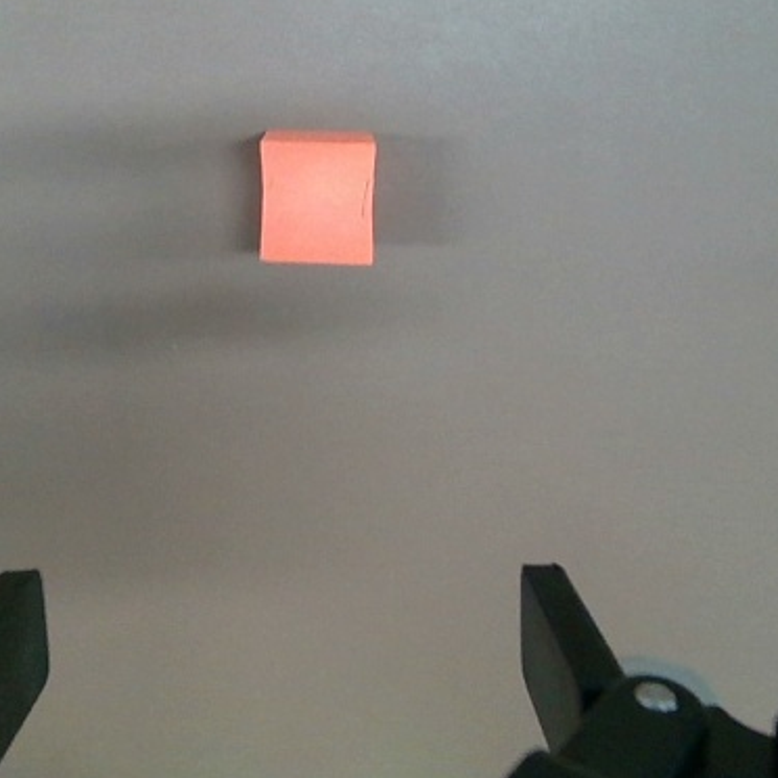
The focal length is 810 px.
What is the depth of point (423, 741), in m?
0.57
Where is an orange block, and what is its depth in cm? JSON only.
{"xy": [316, 172], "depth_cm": 41.4}
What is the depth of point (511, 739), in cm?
57.1
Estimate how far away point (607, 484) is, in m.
0.52
